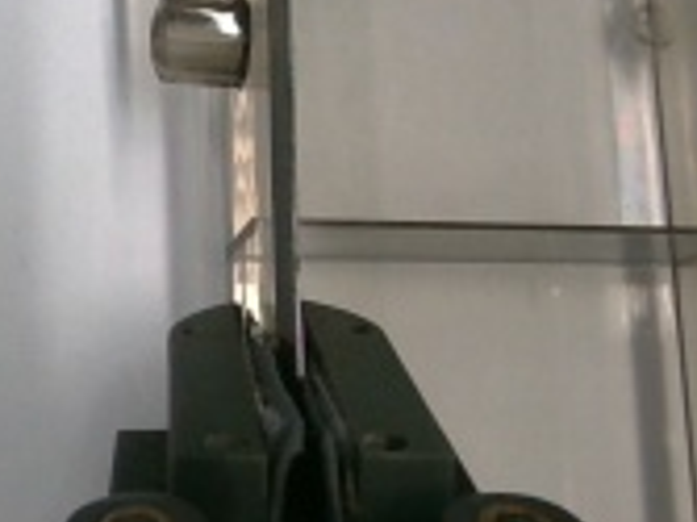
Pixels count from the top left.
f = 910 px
The camera sees the surface at (148, 302) at a depth of 12 centimeters.
A string stretched from the surface at (323, 290) to the surface at (335, 135) would measure 2 centimeters.
The camera is separated from the surface at (423, 223) by 11 centimeters.
By my estimate, the surface at (548, 457) is 11 centimeters from the camera.
From where the picture was taken, the surface at (323, 290) is about 11 centimeters away.
The Euclidean distance from the surface at (423, 223) to the surface at (177, 302) measures 3 centimeters.
The surface at (548, 457) and the surface at (85, 306) are 6 centimeters apart.
